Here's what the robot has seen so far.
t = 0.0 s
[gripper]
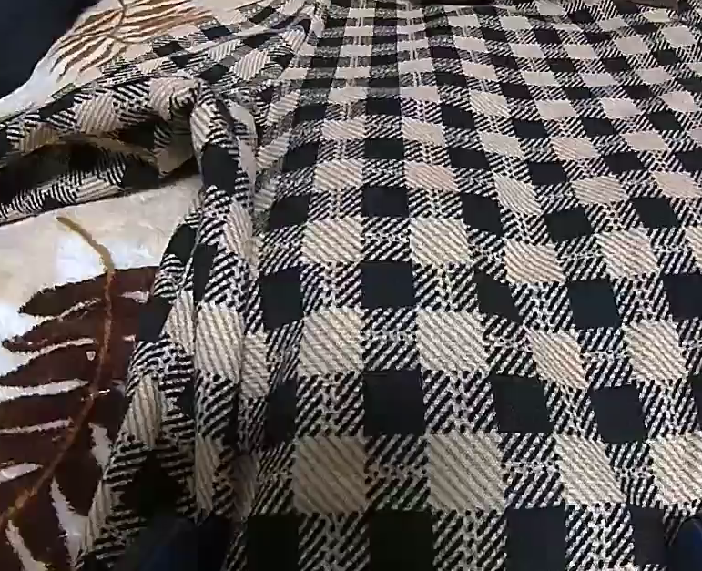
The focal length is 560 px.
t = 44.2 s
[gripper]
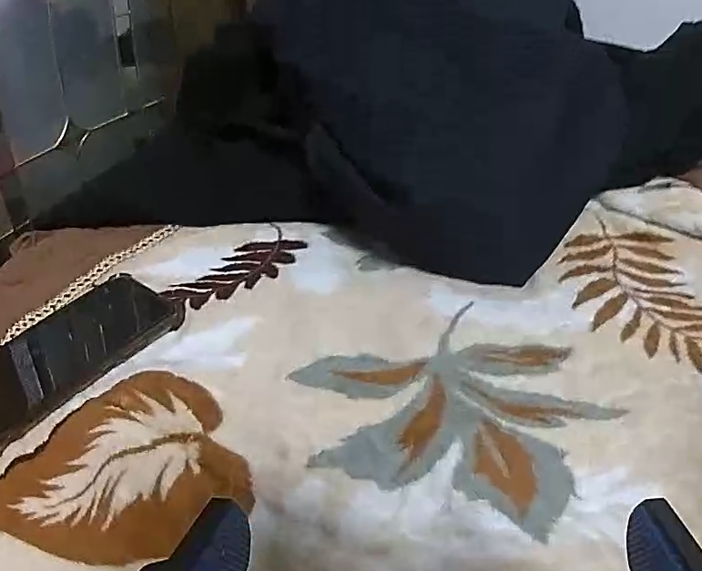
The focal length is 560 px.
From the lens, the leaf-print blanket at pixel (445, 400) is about 27.3 cm away.
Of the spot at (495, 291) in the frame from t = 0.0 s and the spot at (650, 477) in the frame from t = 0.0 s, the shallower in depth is the spot at (650, 477) in the frame from t = 0.0 s.
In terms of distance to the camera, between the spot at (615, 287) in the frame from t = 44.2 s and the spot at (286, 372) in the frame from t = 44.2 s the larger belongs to the spot at (615, 287) in the frame from t = 44.2 s.
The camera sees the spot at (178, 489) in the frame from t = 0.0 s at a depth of 10.9 cm.
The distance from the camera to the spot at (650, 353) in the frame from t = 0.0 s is 11.2 cm.
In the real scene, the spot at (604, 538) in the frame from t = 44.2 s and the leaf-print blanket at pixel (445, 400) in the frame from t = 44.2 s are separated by 10.6 cm, point to point.
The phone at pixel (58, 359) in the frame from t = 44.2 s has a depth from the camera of 31.2 cm.
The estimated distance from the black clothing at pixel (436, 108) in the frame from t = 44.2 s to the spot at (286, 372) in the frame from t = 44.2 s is 19.5 cm.
